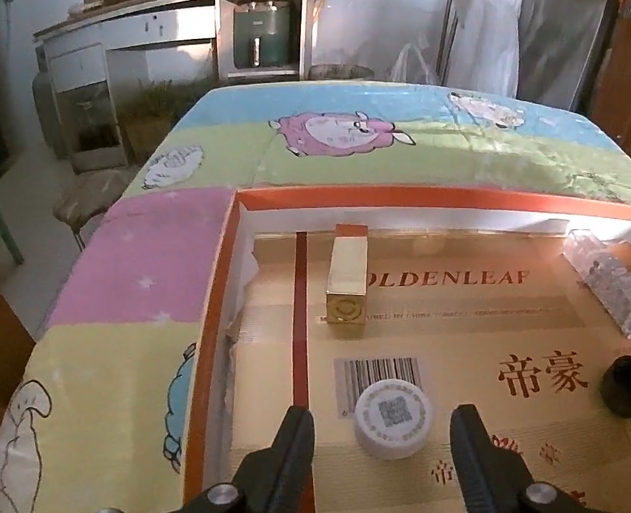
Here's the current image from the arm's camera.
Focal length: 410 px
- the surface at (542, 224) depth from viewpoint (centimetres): 23.7
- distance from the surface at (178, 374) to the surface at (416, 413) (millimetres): 109
